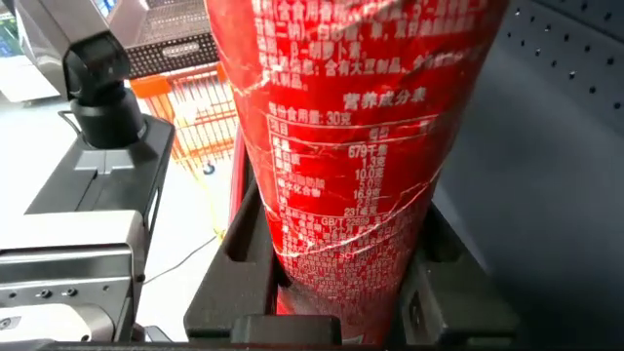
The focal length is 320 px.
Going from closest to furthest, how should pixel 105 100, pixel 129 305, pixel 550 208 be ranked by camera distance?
pixel 550 208, pixel 129 305, pixel 105 100

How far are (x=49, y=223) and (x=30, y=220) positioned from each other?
0.02m

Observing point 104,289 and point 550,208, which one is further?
point 104,289

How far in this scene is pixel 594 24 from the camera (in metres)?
0.27

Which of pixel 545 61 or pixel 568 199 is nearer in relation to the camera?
pixel 568 199

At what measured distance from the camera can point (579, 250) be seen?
0.20 meters

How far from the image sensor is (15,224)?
0.36 meters

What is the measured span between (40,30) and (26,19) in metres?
0.01

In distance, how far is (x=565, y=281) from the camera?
0.621ft

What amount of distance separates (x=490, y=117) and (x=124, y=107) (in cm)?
45.3

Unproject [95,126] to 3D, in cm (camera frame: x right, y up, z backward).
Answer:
(-28.9, 7.0, -42.9)

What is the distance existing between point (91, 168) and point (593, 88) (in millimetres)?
577

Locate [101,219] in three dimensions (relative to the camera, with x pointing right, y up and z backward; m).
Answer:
(-0.240, -0.049, -0.368)

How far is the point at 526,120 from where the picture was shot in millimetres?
290

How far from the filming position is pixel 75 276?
33.4 cm

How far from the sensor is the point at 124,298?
1.045 feet

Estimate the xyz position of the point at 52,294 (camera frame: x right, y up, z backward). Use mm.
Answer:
(-258, -117, -320)

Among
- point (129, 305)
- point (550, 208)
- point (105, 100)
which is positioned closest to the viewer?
point (550, 208)

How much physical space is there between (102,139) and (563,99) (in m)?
0.55

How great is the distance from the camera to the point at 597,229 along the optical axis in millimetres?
207

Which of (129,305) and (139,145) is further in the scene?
(139,145)

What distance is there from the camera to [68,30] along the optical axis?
0.37 m

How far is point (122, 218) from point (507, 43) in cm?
49.4
